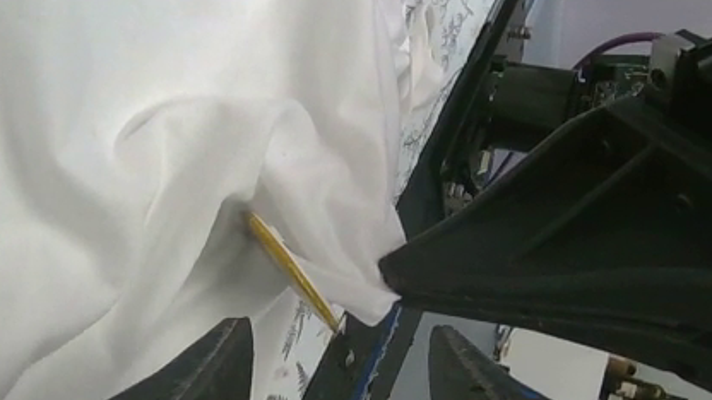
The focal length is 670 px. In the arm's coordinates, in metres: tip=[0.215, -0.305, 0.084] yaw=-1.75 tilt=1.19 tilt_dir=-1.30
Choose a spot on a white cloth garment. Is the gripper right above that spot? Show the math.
White cloth garment: at (89, 50)
Spot straight below the gripper: (158, 290)
Gap right in the image: about -0.001 m
Gap up in the image: about 0.058 m
Image right, in the arm's axes = (cos(yaw), sin(yaw)) = (cos(-1.75), sin(-1.75)) = (-0.178, -0.984)
Image up, in the arm's axes = (-sin(yaw), cos(yaw)) = (0.984, -0.178)
Move = gap right * image right + gap up * image up = -0.001 * (-0.178, -0.984) + 0.058 * (0.984, -0.178) = (0.057, -0.009) m
Goal = tip + move = (0.215, -0.305) + (0.057, -0.009) = (0.272, -0.314) m
Distance to move = sqrt(0.057^2 + (-0.009)^2) = 0.058 m
Lined up (within 0.02 m)? 0.058 >= 0.02, so no
